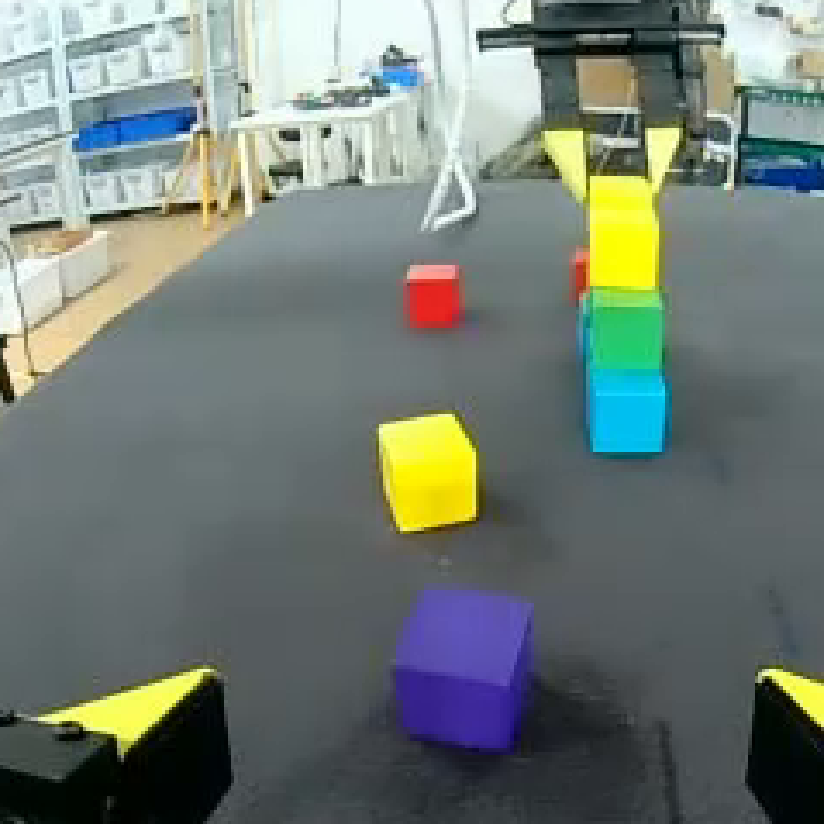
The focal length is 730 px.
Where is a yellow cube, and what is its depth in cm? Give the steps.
Pixel: (429, 460)
Opposite edges: (419, 417), (439, 525)
Size in pixels = √((439 − 419)² + (525 − 417)²) = 110 px
Actual size ≈ 4.1 cm
Distance = focal length × actual size ÷ size in pixels = 730 × 4.1 ÷ 110 = 27.2 cm
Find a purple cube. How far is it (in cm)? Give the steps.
Pixel: (467, 642)
Opposite edges: (399, 654), (527, 680)
Size in pixels = √((527 − 399)² + (680 − 654)²) = 131 px
Actual size ≈ 3.2 cm
Distance = focal length × actual size ÷ size in pixels = 730 × 3.2 ÷ 131 = 17.8 cm
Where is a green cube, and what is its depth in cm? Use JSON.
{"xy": [625, 315], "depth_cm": 30.0}
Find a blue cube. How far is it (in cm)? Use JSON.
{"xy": [625, 401], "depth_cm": 29.9}
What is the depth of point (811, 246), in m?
0.604
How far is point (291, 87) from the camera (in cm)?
421.3
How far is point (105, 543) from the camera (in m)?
0.252
